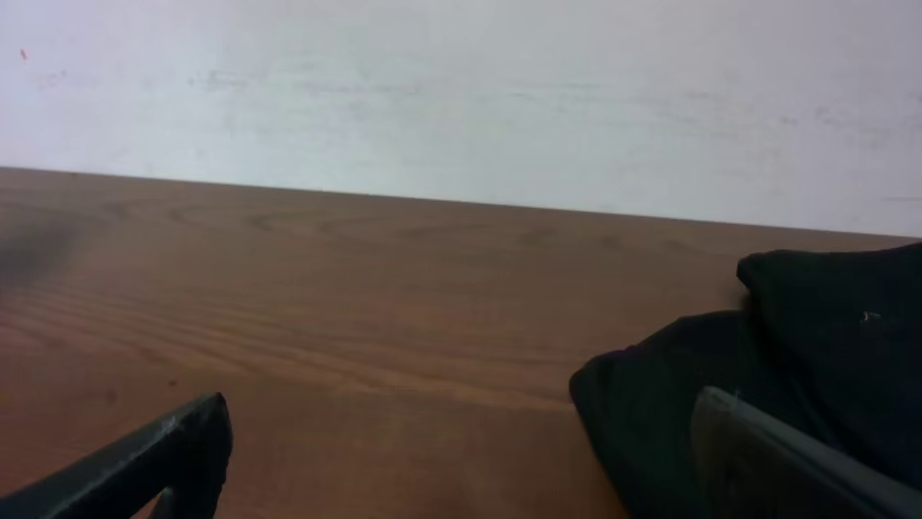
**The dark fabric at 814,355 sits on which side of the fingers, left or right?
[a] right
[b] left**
[a]

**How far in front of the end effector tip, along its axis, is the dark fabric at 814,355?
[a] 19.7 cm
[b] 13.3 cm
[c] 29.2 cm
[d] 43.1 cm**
[a]

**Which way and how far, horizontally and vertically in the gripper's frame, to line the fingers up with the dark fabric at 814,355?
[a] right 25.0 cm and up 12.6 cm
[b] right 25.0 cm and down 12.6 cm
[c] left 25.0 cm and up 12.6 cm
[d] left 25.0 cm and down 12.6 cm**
[b]

